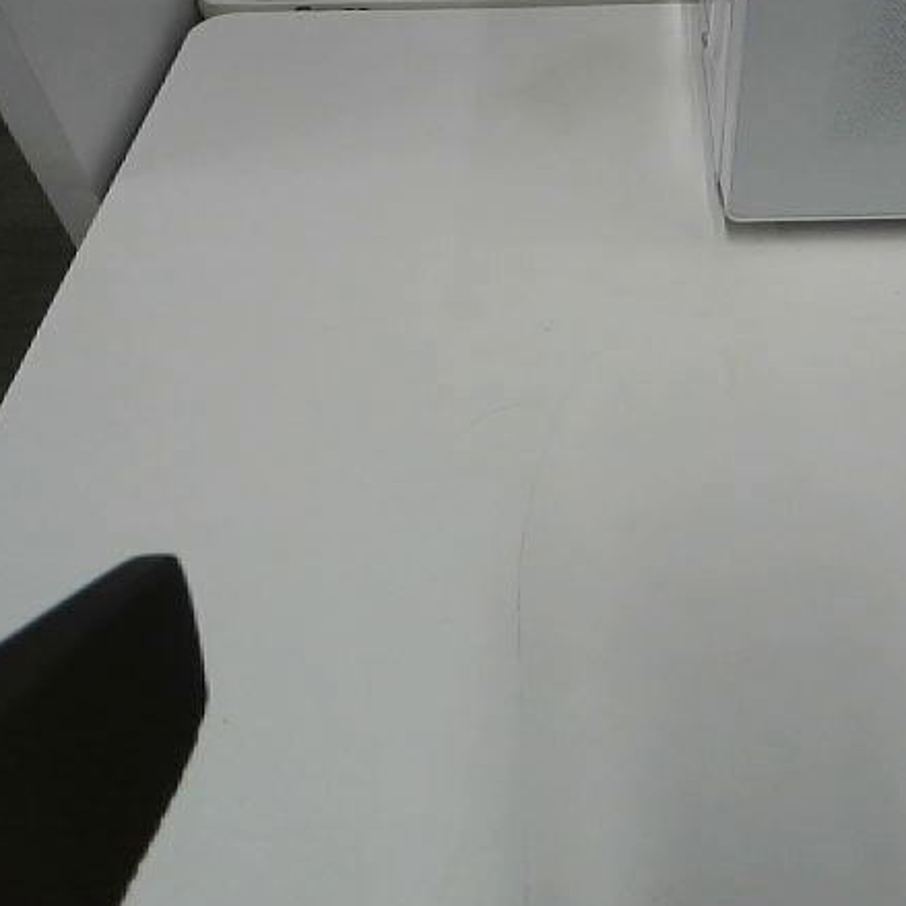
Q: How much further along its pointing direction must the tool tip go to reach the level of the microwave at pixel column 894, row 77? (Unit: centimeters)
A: Roughly 38.3 cm
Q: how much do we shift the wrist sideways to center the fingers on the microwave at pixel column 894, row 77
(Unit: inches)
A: 5.5 in to the right
